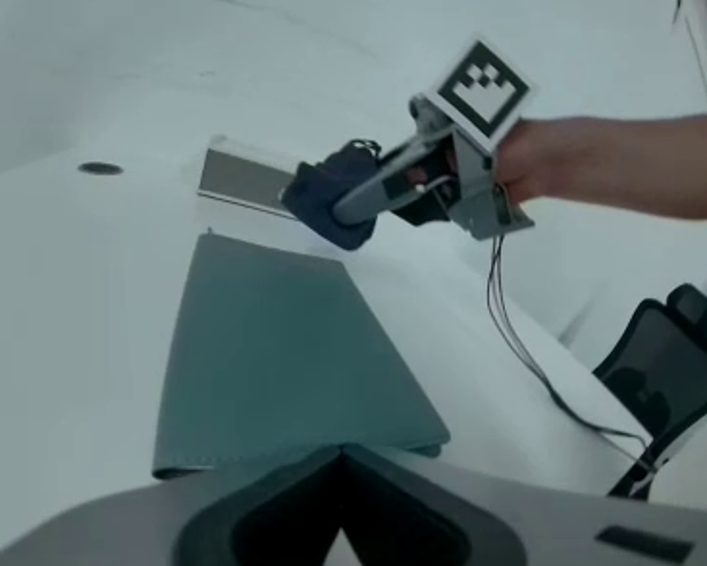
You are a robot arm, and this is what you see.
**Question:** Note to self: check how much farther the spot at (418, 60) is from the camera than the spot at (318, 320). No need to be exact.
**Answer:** Roughly 33 cm.

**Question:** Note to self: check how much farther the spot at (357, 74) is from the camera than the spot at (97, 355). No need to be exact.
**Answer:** Roughly 39 cm.

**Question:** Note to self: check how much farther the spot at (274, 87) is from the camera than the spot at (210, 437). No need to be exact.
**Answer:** Roughly 37 cm.

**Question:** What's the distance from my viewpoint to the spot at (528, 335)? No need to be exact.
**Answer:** Roughly 46 cm.

